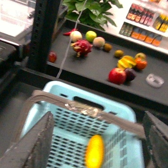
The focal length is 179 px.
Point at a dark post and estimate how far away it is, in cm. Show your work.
Pixel: (44, 18)
Edges: (34, 18), (55, 23)
Size in pixels = √((55 - 34)² + (23 - 18)²) = 22 px
Actual size ≈ 8.3 cm
Depth = focal length · actual size / size in pixels = 179 · 8.3 / 22 = 67.5 cm
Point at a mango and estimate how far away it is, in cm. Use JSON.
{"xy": [95, 153], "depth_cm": 57.1}
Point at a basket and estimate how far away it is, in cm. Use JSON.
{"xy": [66, 148], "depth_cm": 61.5}
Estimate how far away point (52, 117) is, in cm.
9.7
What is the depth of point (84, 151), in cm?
62.5
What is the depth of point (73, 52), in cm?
121.6
